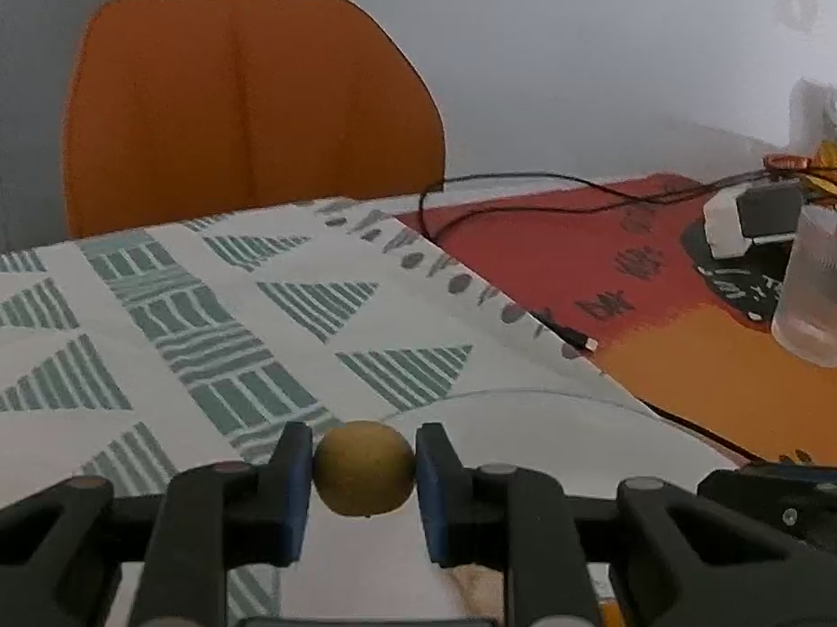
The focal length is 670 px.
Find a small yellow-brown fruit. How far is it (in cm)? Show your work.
Location: (362, 461)
Edges: (364, 421), (364, 515)
Span in pixels = 515 - 421 = 94 px
True span ≈ 1.9 cm
Distance from the camera = focal length * true span / span in pixels = 670 * 1.9 / 94 = 13.5 cm
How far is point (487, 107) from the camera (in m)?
1.113
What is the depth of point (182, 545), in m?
0.077
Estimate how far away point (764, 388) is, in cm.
38.8
